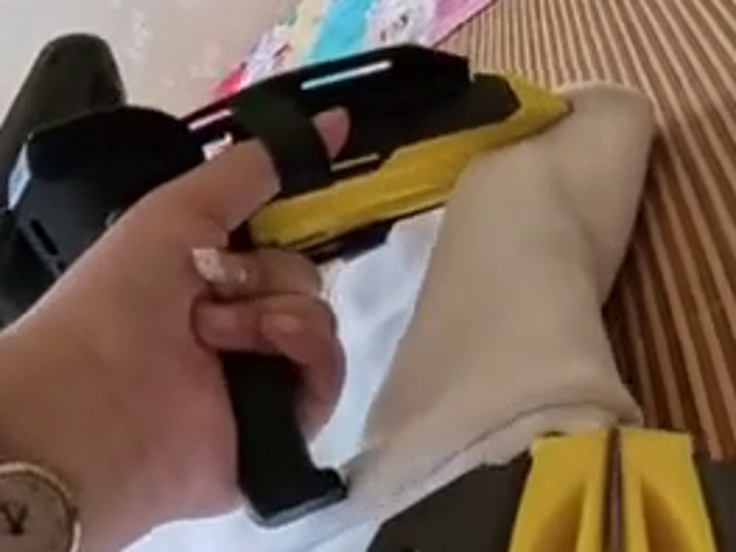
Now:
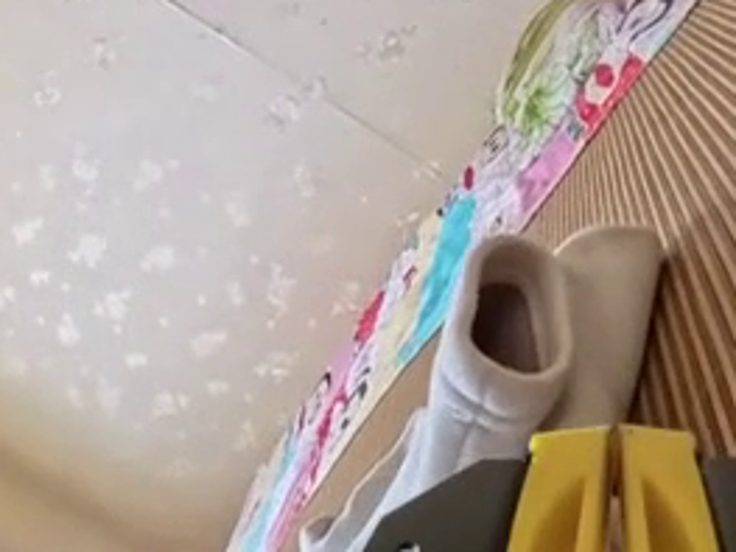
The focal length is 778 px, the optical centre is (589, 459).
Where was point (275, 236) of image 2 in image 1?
out of view
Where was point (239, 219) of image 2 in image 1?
out of view
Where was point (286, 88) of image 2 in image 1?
out of view
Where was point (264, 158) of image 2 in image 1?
out of view
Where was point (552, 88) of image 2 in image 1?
out of view
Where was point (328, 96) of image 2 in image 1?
out of view
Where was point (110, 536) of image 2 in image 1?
out of view
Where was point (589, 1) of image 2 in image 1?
out of view
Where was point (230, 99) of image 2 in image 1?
out of view
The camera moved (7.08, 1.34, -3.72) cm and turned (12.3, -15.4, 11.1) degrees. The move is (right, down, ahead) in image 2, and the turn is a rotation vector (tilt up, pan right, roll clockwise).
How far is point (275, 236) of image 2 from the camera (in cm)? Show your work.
Match in image 1: out of view, so can't triangulate
Depth: about 181.3 cm
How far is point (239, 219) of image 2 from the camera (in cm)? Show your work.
Match in image 1: out of view, so can't triangulate
Depth: about 177.8 cm
